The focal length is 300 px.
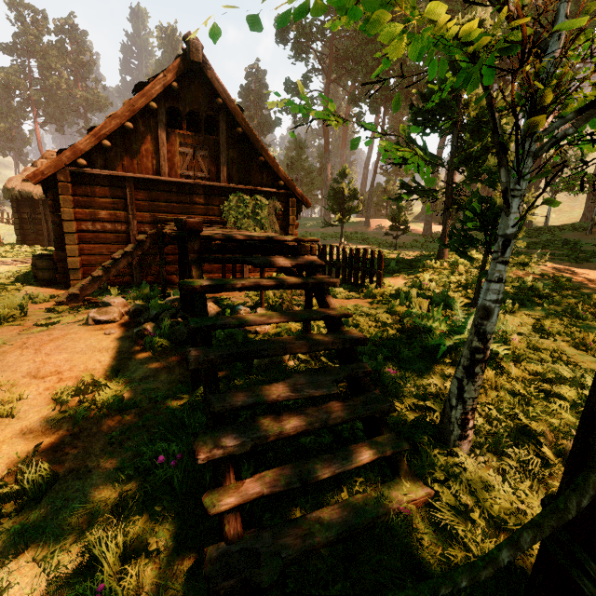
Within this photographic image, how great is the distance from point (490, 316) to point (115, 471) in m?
3.48

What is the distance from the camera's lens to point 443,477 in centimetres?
249

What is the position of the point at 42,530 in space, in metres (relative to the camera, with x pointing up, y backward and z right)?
(-1.75, -2.24, -1.92)

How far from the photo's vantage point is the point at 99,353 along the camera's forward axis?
4.49 meters

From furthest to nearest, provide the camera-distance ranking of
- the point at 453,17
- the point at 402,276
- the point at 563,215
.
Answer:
the point at 563,215
the point at 453,17
the point at 402,276

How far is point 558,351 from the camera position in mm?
5066

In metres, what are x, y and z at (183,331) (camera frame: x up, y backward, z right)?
(-0.52, -4.68, -1.79)

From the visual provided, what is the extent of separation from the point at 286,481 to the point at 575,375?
4.25m

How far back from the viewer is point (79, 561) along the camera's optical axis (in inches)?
82.1

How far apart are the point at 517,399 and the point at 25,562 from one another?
14.9 feet

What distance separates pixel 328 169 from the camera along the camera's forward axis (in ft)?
124

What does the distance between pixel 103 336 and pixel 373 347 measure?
4.38 m

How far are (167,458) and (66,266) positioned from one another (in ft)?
31.2

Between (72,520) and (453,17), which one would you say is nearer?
(72,520)

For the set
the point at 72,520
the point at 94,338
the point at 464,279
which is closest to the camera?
the point at 72,520

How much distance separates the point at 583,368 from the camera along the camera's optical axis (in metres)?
4.47

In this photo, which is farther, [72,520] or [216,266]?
[216,266]

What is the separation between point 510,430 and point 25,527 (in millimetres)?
4243

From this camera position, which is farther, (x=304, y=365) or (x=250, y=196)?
(x=250, y=196)

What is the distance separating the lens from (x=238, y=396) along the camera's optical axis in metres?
2.43

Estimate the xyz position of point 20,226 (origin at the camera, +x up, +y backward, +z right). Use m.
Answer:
(4.87, -20.36, -18.93)

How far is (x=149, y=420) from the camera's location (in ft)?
10.8

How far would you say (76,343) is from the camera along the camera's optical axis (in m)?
4.74
